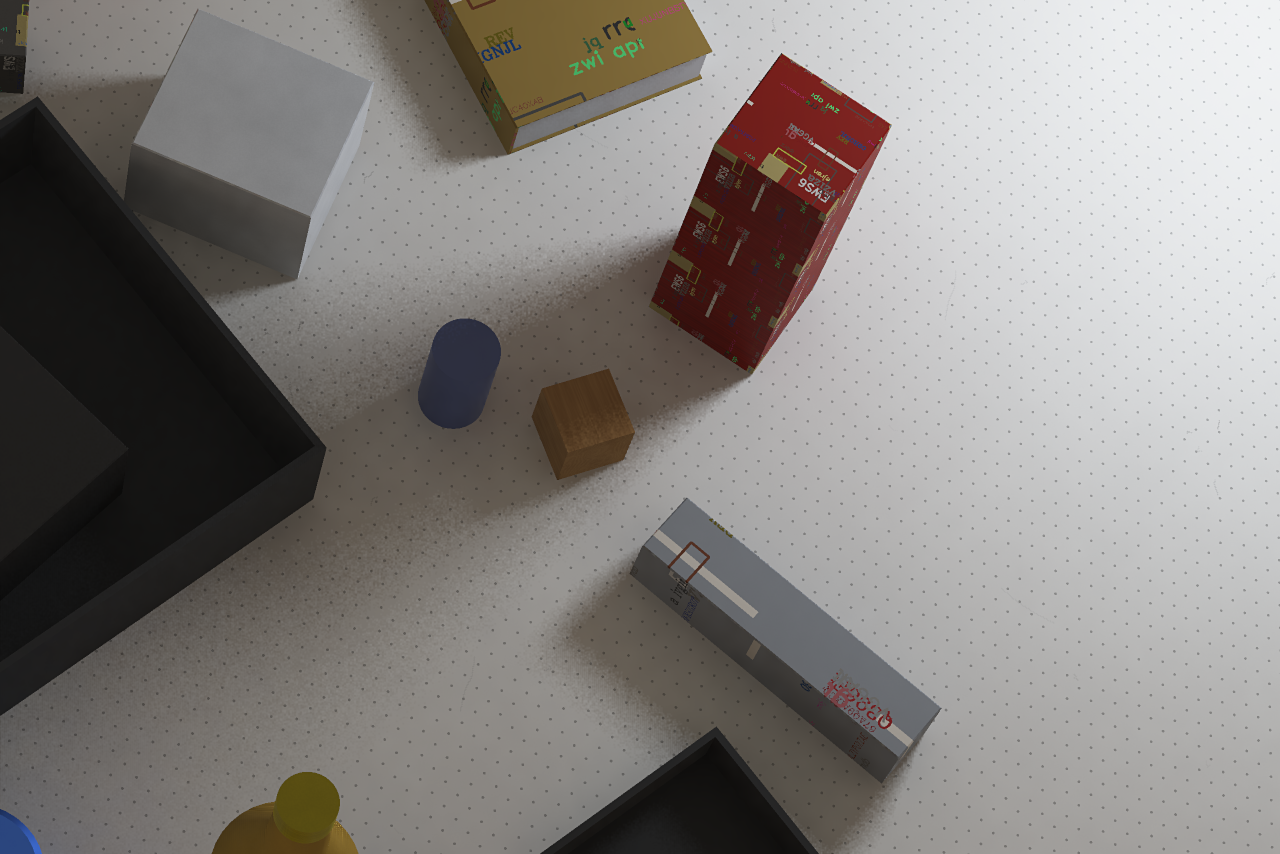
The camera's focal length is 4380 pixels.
From where this photo was taken, how far away is the box at (247, 143) (meters)? -> 2.43
If you measured straight from pixel (86, 226) to the box at (247, 143) with a ruler, what would you get (meters)? -> 0.11
Estimate how far from the lens the cube at (583, 424) is. [meters] -> 2.45
Is it more than 1m from the camera to the cylinder at (459, 373)? Yes or no? -> Yes
How far does the cylinder at (459, 373) sit from the cube at (583, 424) (meters)? -> 0.08
Please determine how far apart pixel (290, 217) and pixel (535, 126) are. [meters] -> 0.18
